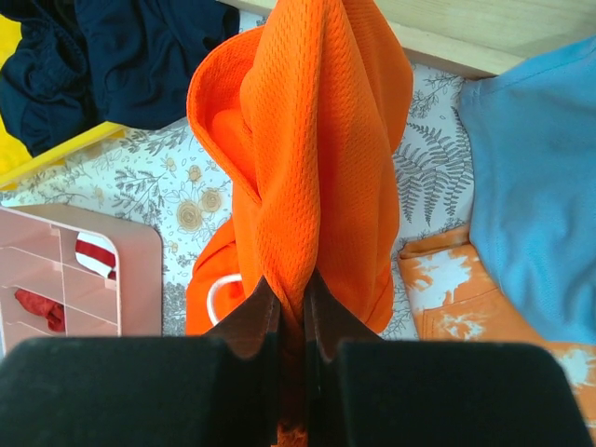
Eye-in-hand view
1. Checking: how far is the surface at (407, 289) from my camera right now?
about 34.8 centimeters
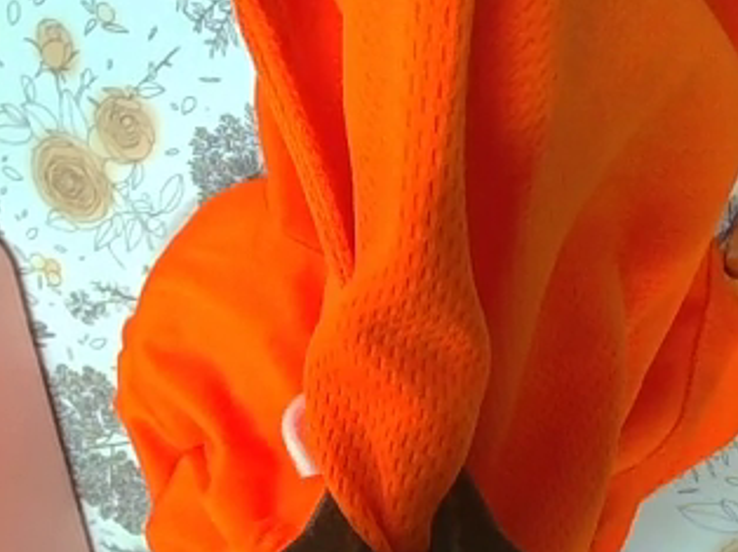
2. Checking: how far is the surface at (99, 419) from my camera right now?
about 46.1 centimeters
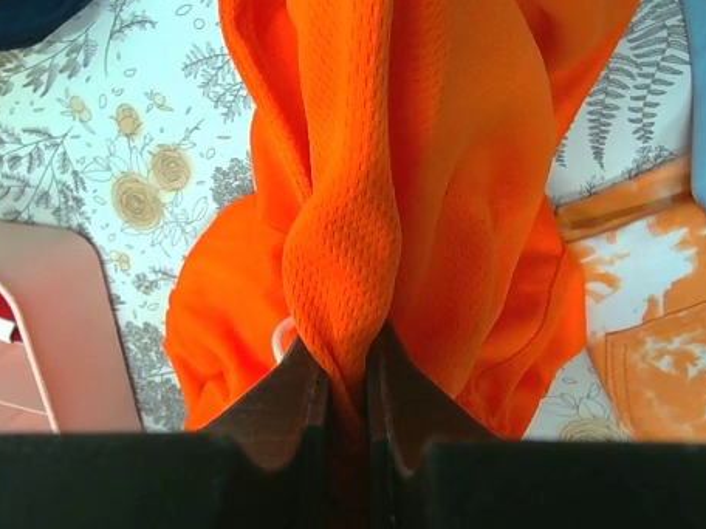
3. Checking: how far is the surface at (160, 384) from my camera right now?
about 47.7 centimeters
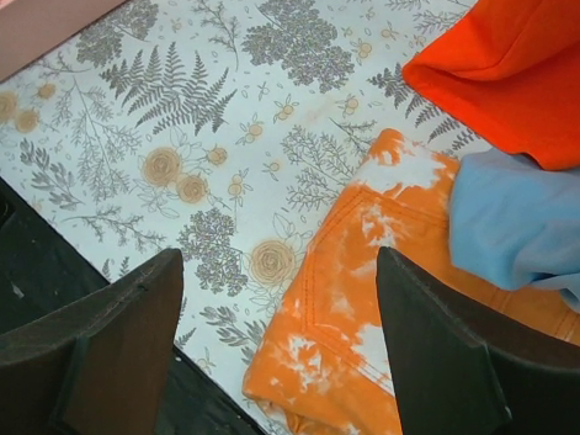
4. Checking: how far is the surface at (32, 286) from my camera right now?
about 46.4 centimeters
